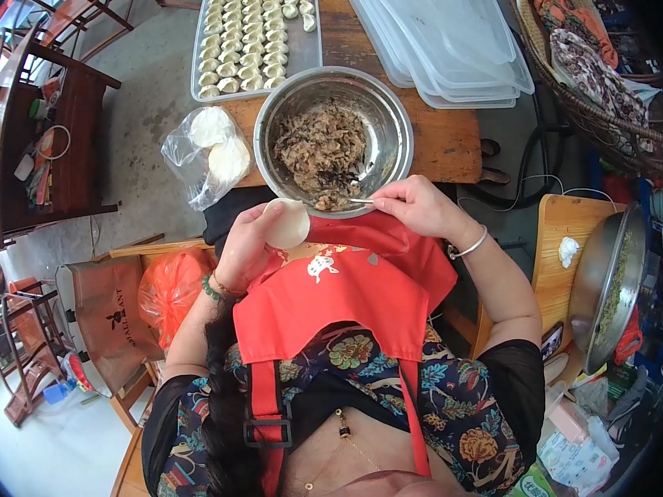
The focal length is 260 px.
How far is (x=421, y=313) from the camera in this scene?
270mm

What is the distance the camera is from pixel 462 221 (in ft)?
0.911

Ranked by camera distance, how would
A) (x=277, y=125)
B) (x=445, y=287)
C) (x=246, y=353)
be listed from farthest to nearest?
1. (x=445, y=287)
2. (x=277, y=125)
3. (x=246, y=353)

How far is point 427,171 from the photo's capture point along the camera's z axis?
465mm

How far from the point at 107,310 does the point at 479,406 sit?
30.91 inches

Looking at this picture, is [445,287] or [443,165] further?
[445,287]

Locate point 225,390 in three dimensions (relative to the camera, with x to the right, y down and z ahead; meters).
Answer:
(-0.085, 0.118, 0.174)

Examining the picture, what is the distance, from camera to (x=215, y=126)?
362 mm

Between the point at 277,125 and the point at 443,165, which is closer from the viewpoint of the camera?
the point at 277,125

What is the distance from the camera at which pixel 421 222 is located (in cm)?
28.4

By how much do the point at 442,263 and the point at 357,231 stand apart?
0.685 ft

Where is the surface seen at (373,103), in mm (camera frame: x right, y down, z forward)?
(78, -254, 392)

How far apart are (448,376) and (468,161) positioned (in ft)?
1.447

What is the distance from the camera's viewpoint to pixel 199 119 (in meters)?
0.381

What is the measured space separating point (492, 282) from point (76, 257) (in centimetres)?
198.5

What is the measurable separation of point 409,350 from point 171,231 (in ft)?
3.632

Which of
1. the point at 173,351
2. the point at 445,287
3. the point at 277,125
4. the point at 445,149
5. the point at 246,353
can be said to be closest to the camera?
the point at 246,353

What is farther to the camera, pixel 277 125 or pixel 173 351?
pixel 277 125

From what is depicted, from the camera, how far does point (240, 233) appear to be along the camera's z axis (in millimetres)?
313

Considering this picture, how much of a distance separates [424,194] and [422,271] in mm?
247

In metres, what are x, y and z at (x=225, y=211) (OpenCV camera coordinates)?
(-0.212, -0.075, 0.480)

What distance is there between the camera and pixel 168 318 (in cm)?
48.9

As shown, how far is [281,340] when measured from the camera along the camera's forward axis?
237 millimetres
